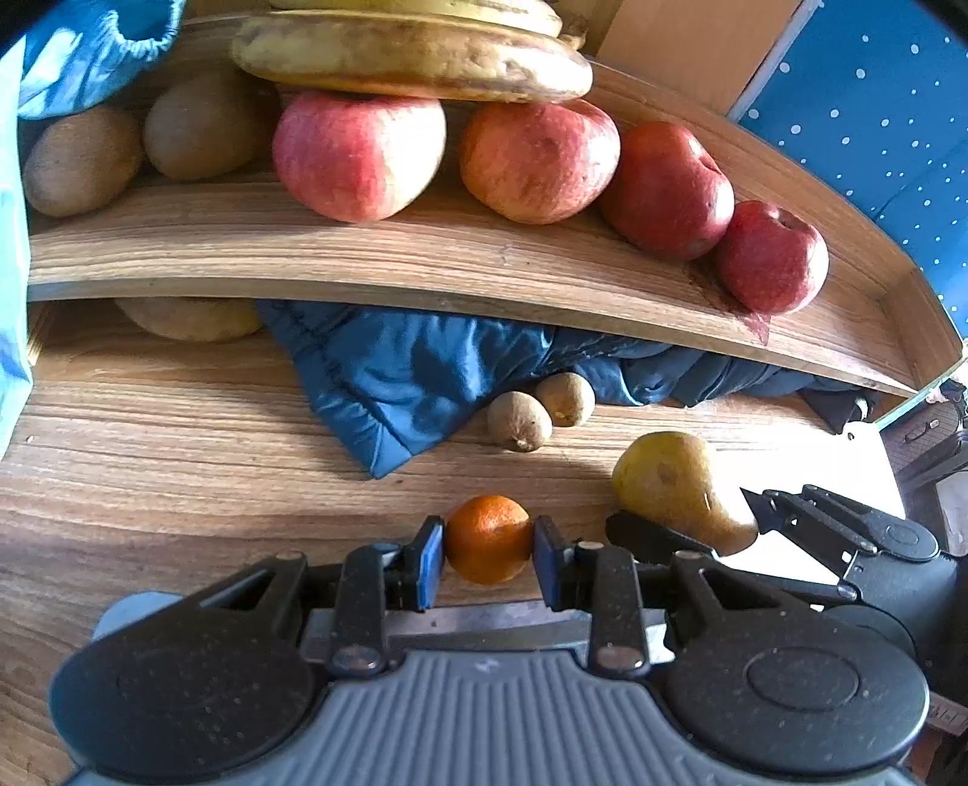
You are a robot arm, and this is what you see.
To pick up the small brown round fruit @ (519, 424), how wide is it across in inches? Tell me briefly. Roughly 1.1 inches.
Nearer to camera: the dark blue quilted cloth @ (394, 380), or the small orange @ (489, 539)? Answer in a sentence. I'd say the small orange.
